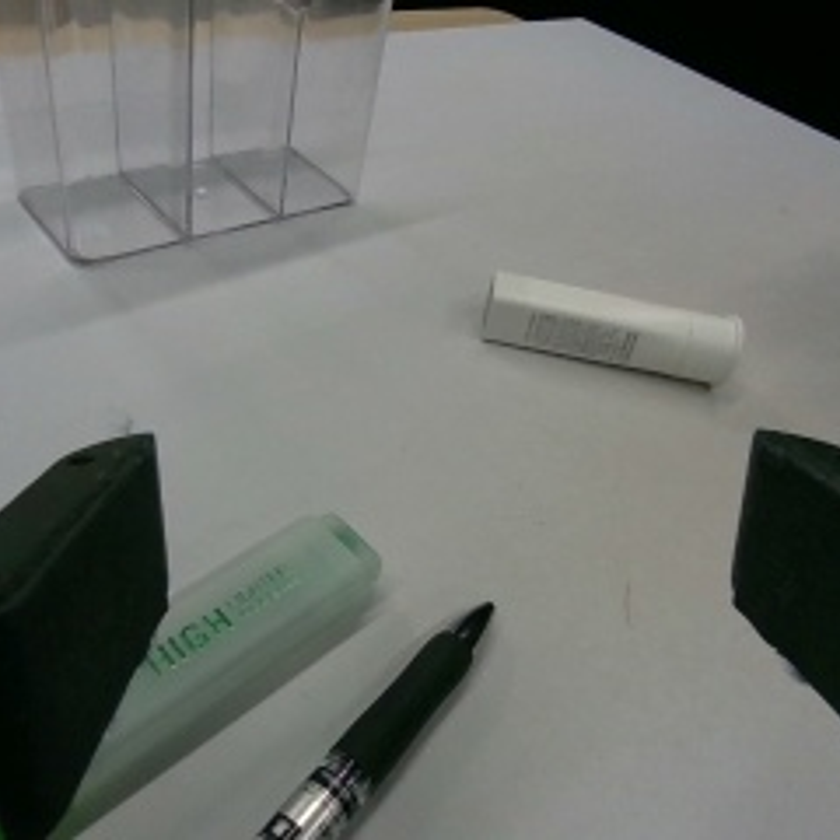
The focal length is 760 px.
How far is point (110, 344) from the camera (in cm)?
23.8
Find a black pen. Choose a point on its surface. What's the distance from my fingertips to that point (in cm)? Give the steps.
Where the fingertips would meet: at (456, 471), depth ≈ 11.4 cm
Black pen: at (306, 810), depth ≈ 14.1 cm
Ahead = object depth - fingertip depth = 14.1 - 11.4 = 2.7 cm
Right of the fingertips ≈ -2.6 cm
Down from the fingertips ≈ 6.5 cm
Distance = √(ahead² + right² + down²) = √(2.7² + (-2.6)² + 6.5²) = 7.5 cm
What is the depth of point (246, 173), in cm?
28.4
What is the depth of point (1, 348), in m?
0.23
